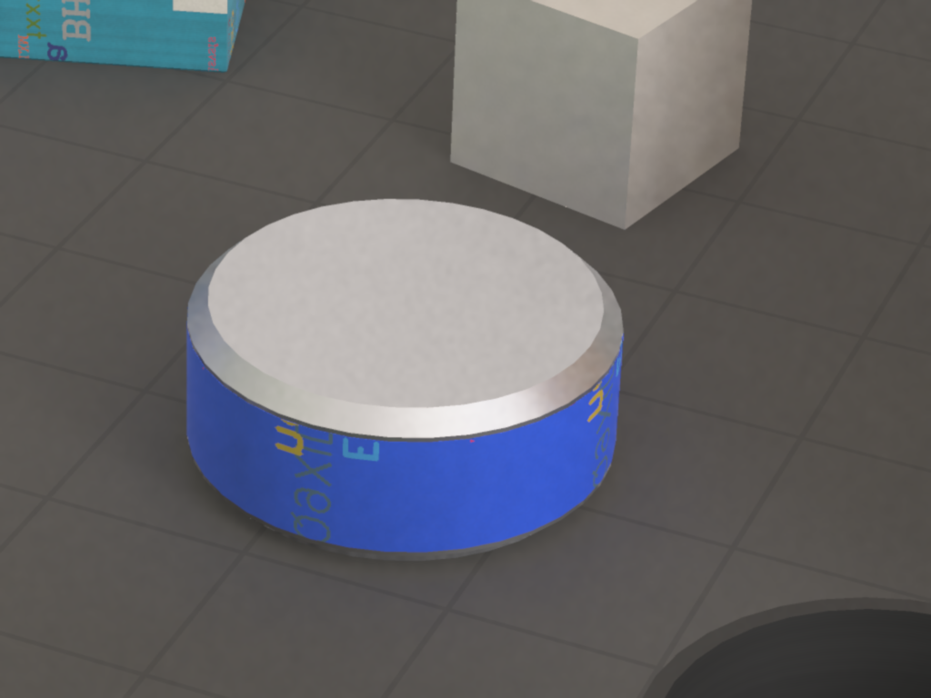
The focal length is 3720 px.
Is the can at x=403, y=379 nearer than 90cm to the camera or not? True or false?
True
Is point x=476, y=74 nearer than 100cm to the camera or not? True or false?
True
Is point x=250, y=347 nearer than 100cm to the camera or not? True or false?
True
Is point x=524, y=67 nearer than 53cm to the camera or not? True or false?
False
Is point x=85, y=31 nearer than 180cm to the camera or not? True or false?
True
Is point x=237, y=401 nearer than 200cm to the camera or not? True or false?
True
